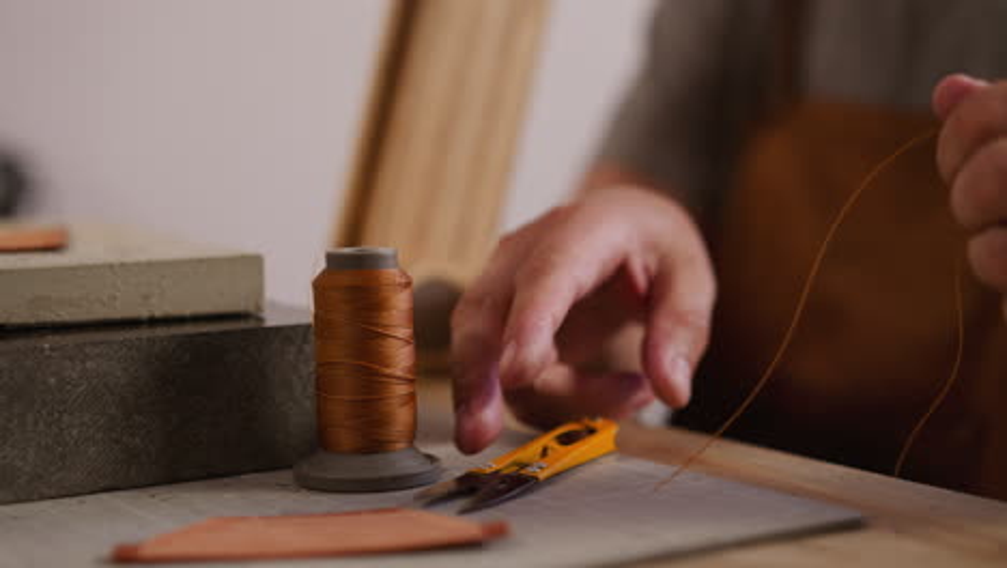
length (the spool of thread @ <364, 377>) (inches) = 4
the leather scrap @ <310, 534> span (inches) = 5
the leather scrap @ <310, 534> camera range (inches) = 24
